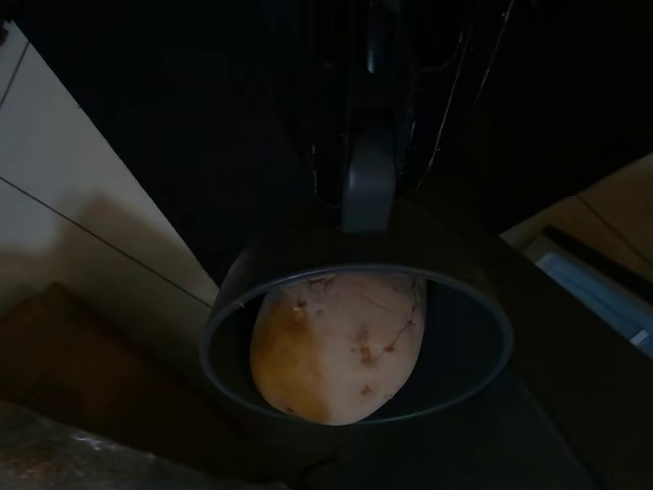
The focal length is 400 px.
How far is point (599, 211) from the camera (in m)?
0.71
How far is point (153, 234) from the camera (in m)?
0.71
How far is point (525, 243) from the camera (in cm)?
72.4
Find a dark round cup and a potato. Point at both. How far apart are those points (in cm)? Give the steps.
Dark round cup: pixel (318, 252), depth ≈ 8.7 cm
Potato: pixel (337, 339), depth ≈ 11.3 cm
Offset across the image ≈ 2.5 cm
Depth offset = 11.3 - 8.7 = 2.6 cm
Total distance = sqrt(offset across the image^2 + depth offset^2) = sqrt(2.5^2 + 2.6^2) = 3.6 cm
